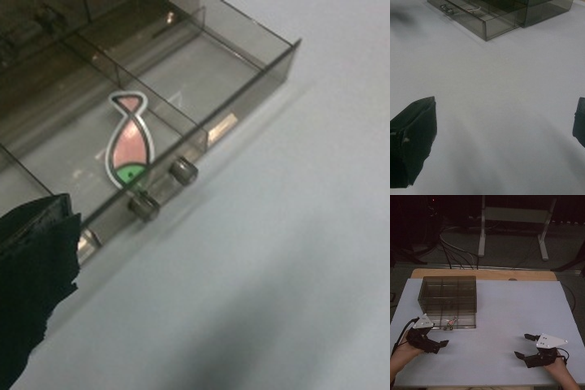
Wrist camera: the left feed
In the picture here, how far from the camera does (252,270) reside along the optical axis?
16.0 cm

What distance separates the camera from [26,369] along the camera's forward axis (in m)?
0.139

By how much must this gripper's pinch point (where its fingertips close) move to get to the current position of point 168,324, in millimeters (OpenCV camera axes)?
(-28, 47, 36)

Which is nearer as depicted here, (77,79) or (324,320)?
(324,320)

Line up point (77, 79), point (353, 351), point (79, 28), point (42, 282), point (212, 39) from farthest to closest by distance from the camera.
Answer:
point (212, 39) > point (77, 79) > point (79, 28) > point (353, 351) > point (42, 282)

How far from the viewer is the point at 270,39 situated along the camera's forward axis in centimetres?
23.4

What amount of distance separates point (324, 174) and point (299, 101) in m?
0.053

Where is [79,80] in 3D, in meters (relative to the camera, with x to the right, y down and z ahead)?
(-0.067, -0.067, 0.209)

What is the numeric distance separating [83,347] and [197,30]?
0.201 m

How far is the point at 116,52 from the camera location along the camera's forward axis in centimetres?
22.2

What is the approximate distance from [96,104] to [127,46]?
5.0cm

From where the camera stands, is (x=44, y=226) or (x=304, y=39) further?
(x=304, y=39)

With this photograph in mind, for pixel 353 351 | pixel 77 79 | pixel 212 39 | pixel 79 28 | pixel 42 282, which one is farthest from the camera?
pixel 212 39

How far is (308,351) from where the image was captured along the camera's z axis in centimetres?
14.4

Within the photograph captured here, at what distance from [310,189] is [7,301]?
5.98 inches

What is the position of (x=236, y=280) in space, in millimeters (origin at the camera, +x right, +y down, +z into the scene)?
(19, 38, 158)

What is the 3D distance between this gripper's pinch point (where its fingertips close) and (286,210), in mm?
69

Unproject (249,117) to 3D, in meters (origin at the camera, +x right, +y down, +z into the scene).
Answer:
(0.032, -0.045, 0.203)

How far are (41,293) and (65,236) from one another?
0.57 inches

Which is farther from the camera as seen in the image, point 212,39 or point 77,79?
point 212,39

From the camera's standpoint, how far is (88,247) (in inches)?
6.37

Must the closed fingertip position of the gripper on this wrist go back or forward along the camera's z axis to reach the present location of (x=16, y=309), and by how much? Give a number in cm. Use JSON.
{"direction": "back", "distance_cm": 4.6}

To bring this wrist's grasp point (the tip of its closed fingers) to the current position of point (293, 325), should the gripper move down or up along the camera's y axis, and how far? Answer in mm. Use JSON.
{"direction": "down", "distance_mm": 49}

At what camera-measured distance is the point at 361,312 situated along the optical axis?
0.153 m

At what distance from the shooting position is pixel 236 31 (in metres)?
0.236

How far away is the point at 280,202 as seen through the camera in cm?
17.8
